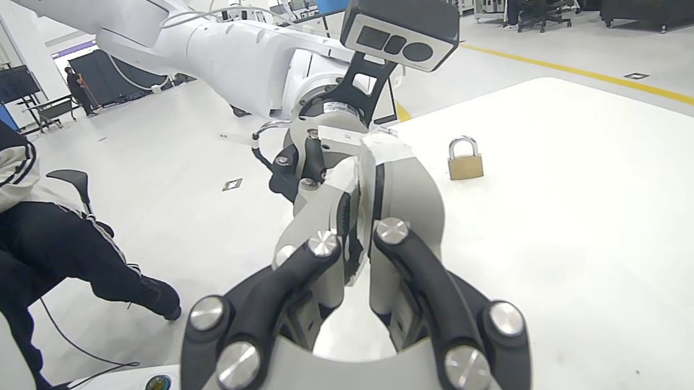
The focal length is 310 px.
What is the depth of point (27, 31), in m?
4.41
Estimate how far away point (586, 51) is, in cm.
289.5
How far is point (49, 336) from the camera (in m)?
1.15
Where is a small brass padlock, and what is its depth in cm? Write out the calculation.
Location: (460, 166)
Edge pixels: (448, 159), (480, 155)
Size in the image = √((480 - 448)² + (159 - 155)²) = 32 px
Real size ≈ 4.1 cm
Depth = focal length · real size / size in the image = 310 · 4.1 / 32 = 39.7 cm
